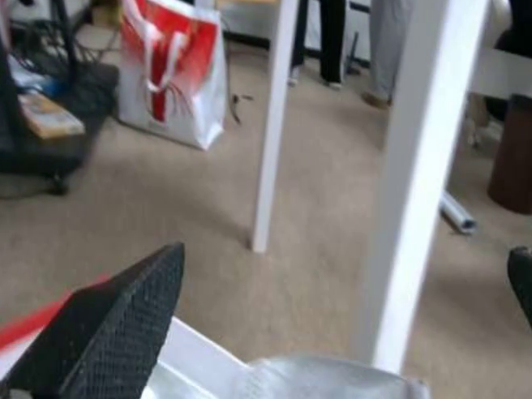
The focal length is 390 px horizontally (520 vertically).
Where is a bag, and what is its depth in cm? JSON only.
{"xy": [173, 61], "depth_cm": 110.8}
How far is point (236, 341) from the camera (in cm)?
64.0
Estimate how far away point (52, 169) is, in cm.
83.3
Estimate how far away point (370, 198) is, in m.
1.199
